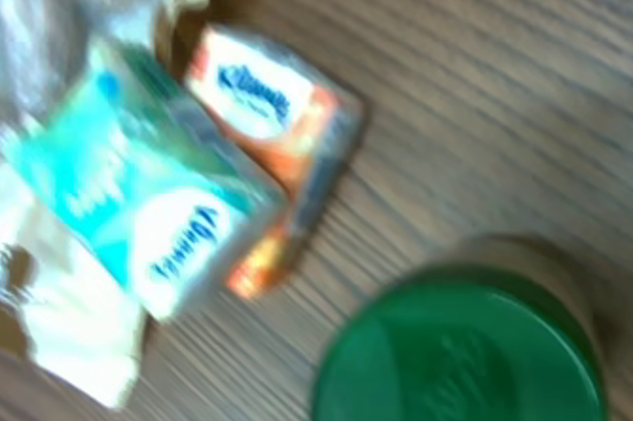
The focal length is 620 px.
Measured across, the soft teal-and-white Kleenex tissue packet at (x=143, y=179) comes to 6.6 centimetres.
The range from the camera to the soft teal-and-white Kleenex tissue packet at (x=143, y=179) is 17.1 centimetres.
